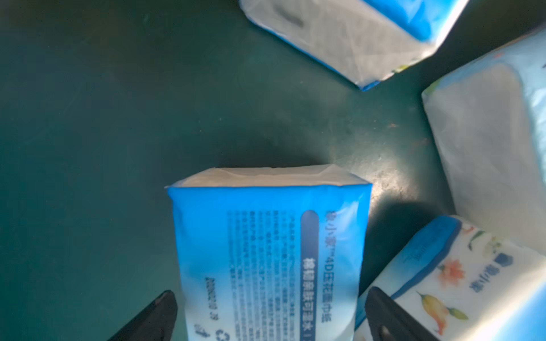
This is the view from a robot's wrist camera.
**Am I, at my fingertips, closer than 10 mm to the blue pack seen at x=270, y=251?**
No.

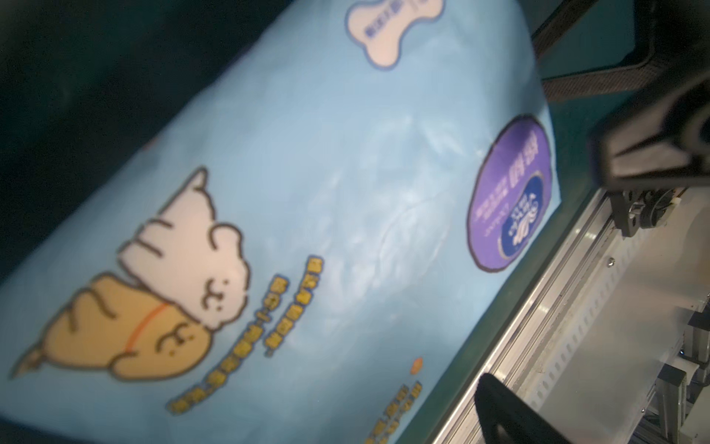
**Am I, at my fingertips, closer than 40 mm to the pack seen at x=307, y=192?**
No.

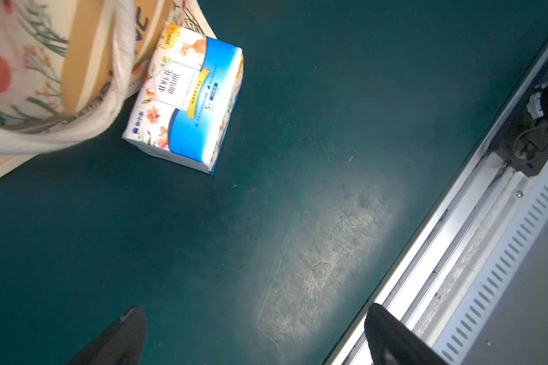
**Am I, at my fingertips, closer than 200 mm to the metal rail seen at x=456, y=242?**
No.

